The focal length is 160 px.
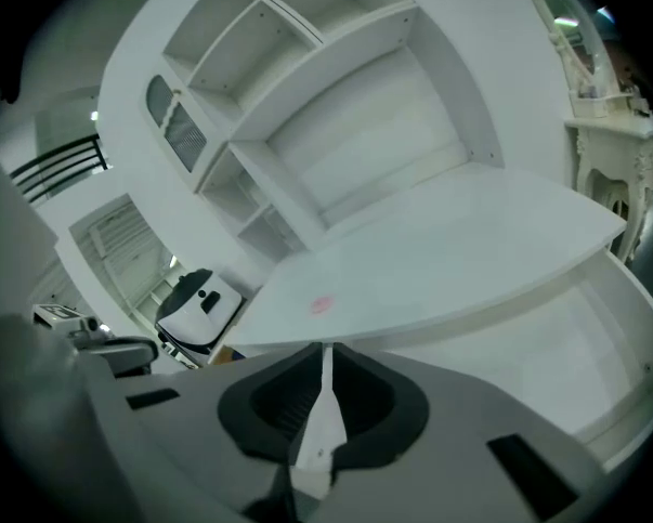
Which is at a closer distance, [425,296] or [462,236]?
[425,296]

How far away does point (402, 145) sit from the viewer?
519 mm

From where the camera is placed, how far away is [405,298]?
234 millimetres

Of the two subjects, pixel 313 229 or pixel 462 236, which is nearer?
pixel 462 236

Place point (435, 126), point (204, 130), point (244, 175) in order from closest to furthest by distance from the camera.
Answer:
point (204, 130), point (435, 126), point (244, 175)

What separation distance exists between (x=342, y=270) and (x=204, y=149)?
0.639m

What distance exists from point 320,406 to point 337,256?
1.246 feet

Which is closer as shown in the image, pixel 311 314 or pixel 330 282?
pixel 311 314

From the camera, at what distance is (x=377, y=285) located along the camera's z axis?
0.294m

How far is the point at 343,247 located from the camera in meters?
0.511

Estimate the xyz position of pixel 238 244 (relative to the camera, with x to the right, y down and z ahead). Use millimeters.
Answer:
(-394, -78, 681)

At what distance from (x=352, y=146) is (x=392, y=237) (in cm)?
44.3

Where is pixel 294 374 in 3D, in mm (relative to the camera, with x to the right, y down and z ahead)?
(-16, 57, 72)

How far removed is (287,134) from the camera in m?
0.591

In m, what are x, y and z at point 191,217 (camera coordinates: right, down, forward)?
(-1.028, -0.339, 1.014)

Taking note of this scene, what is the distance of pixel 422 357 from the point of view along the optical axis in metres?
0.255

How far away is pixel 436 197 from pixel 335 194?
0.428 meters

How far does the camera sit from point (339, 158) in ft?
2.004

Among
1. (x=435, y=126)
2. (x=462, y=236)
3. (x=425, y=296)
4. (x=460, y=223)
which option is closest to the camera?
(x=425, y=296)

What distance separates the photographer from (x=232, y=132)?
0.408 meters

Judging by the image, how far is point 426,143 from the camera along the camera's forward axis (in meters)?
0.487

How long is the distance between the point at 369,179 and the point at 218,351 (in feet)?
3.531

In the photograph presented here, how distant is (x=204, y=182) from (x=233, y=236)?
26.1 cm
